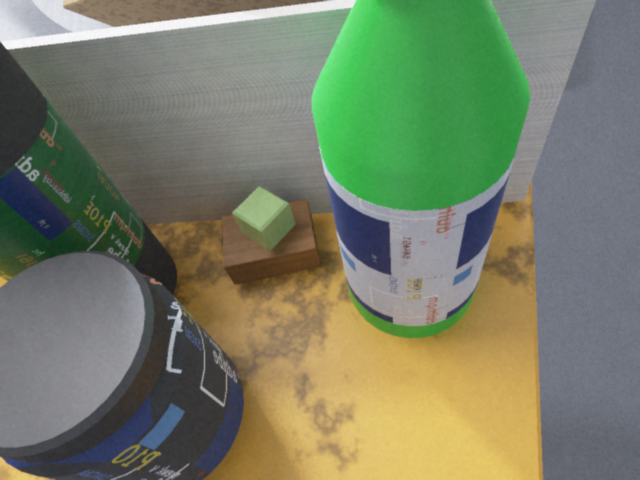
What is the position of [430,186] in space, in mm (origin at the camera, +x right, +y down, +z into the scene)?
(30, -14, 127)

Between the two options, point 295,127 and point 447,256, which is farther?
point 295,127

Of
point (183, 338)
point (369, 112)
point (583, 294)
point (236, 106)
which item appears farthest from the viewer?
point (583, 294)

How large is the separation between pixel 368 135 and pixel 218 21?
0.286 ft

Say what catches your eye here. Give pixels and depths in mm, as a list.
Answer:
- block (264,218): 221 mm

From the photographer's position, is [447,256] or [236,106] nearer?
[447,256]

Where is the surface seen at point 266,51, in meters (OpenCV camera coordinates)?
(-0.021, -0.072, 0.180)

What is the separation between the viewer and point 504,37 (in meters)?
0.119

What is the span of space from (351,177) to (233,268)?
0.117 meters

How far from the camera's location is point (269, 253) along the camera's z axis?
0.234 meters

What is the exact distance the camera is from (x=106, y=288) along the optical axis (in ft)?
0.476

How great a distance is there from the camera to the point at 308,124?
0.690 ft

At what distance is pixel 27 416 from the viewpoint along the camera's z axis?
126 millimetres

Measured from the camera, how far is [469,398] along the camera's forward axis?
20.2 centimetres

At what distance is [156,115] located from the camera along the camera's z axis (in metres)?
0.208

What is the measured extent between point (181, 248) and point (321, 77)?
16.1cm

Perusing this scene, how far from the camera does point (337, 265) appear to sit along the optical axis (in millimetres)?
247
